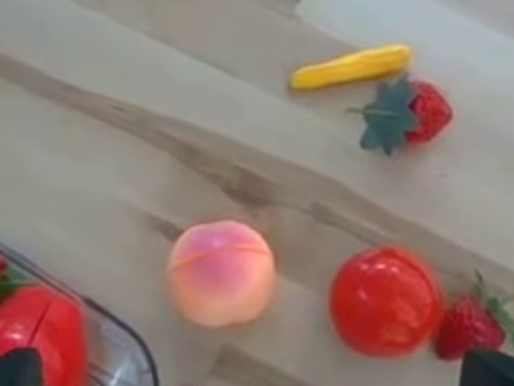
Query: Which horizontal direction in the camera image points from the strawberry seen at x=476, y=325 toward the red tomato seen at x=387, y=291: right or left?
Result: left
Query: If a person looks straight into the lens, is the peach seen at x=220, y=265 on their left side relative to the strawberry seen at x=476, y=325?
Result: no
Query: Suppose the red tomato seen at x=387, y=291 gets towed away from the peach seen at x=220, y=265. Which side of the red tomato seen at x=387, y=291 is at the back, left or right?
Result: left
